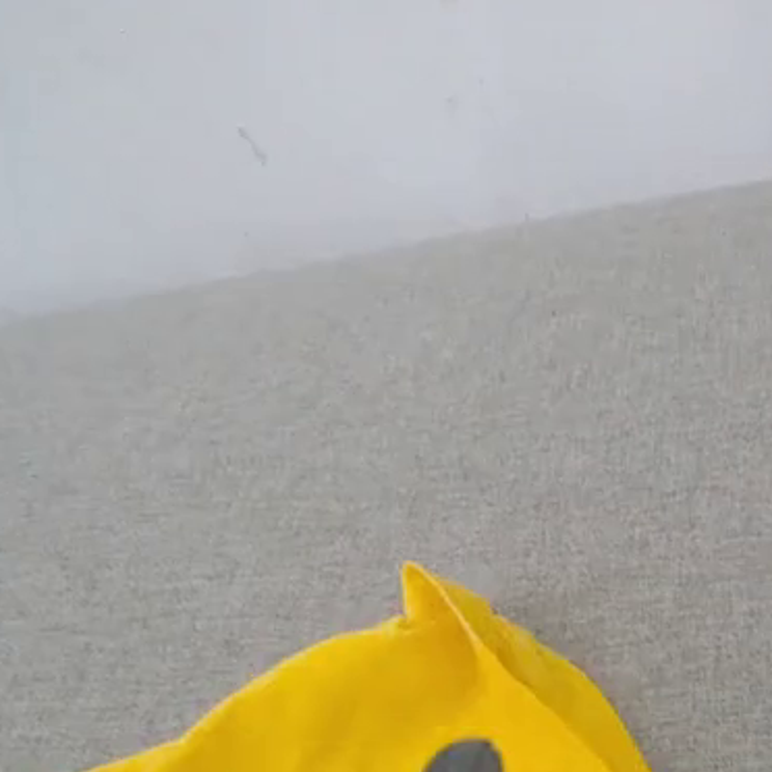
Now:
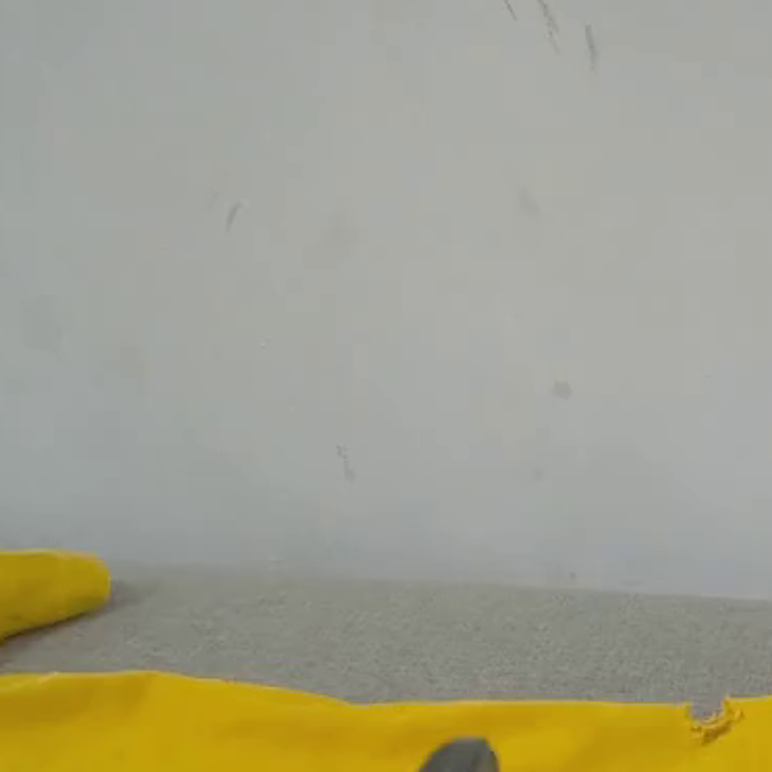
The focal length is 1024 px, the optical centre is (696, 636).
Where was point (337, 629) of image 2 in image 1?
[261, 318]
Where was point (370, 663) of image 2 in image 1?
[295, 342]
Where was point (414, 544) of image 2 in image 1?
[353, 220]
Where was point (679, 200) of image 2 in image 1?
out of view
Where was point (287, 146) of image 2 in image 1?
out of view
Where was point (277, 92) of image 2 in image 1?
out of view
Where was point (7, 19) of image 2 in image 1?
out of view
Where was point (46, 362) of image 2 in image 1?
out of view
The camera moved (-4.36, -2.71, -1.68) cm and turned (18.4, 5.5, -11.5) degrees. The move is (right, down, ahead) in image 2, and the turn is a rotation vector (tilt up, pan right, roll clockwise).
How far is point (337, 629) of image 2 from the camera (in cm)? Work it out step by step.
In image 1: (261, 318)
Lens distortion: small
Corrected for the turn = (261, 318) rotated by (-18.4, -5.5, 11.5) degrees = (210, 561)
Parallax in x = 210 - 337 = -127 px
Pixels from centre = 210 - 696 = -486 px
Depth = (focal length * move right - pixels from centre * move ahead) / parallax = (1024 * (-4.36) - (-486) * (-1.68)) / (-127) = (-4464.64 - 816.48) / (-127) = -5281.12 / (-127) = 41.6 cm
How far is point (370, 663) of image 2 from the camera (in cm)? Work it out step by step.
In image 1: (295, 342)
Lens distortion: small
Corrected for the turn = (295, 342) rotated by (-18.4, -5.5, 11.5) degrees = (235, 590)
Parallax in x = 235 - 370 = -135 px
Pixels from centre = 235 - 696 = -461 px
Depth = (focal length * move right - pixels from centre * move ahead) / parallax = (1024 * (-4.36) - (-461) * (-1.68)) / (-135) = (-4464.64 - 774.48) / (-135) = -5239.12 / (-135) = 38.8 cm
